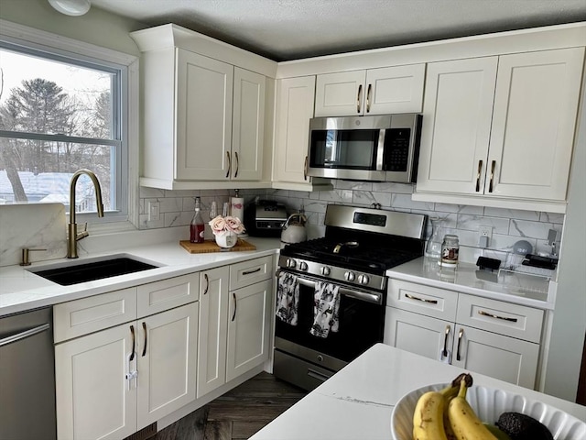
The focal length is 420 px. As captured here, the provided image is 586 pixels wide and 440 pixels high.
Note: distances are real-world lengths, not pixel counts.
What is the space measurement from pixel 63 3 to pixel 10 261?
1.31 meters

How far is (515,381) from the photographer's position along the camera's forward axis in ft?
6.92

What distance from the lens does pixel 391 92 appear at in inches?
104

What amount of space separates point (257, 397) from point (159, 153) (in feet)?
5.55

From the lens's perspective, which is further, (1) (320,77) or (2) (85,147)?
(1) (320,77)

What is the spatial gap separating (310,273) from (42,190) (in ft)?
5.29

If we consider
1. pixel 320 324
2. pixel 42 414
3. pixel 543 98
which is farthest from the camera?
pixel 320 324

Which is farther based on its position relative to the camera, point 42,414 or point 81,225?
point 81,225

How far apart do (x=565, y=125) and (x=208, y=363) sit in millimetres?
2356

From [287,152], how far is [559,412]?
8.31 feet

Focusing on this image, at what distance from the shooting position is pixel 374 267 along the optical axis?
244 centimetres

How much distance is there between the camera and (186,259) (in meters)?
2.42

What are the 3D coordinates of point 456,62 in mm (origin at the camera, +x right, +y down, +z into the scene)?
(942, -905, 2393)

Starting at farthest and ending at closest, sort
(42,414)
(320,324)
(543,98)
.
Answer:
(320,324), (543,98), (42,414)

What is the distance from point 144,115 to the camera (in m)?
2.64

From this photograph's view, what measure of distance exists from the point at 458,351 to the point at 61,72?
2656mm

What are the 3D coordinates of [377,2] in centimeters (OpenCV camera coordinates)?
(43, -111, 211)

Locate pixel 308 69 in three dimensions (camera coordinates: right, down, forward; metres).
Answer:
(0.11, -1.07, 2.96)

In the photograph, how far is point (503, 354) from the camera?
83.4 inches

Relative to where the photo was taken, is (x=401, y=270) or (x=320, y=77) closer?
(x=401, y=270)

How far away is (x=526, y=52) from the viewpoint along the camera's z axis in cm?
219

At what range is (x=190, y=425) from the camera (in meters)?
2.41

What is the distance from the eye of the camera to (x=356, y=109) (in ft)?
9.07
